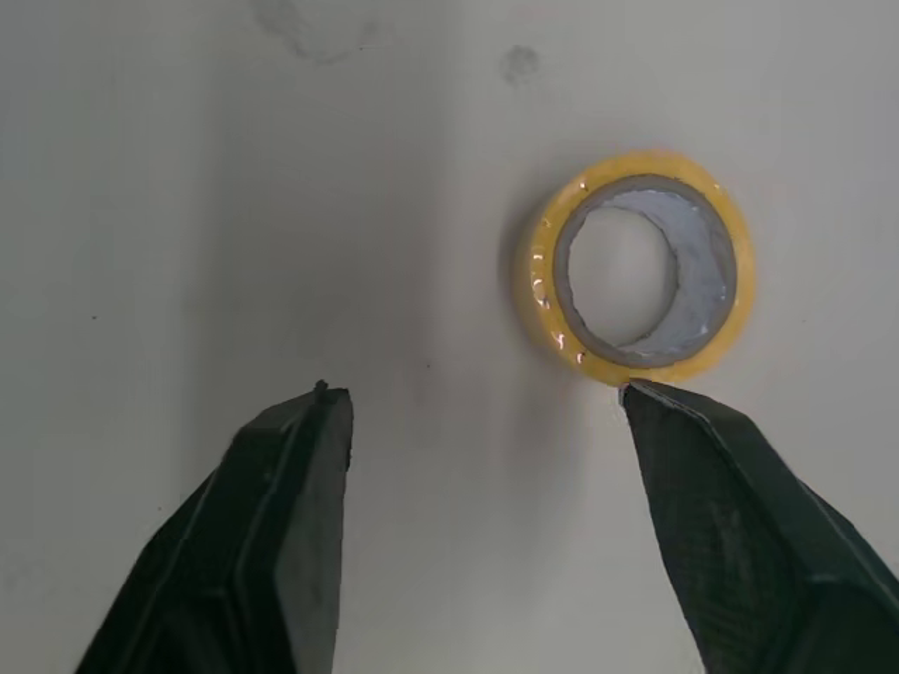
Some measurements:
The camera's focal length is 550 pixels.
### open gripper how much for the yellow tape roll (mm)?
45

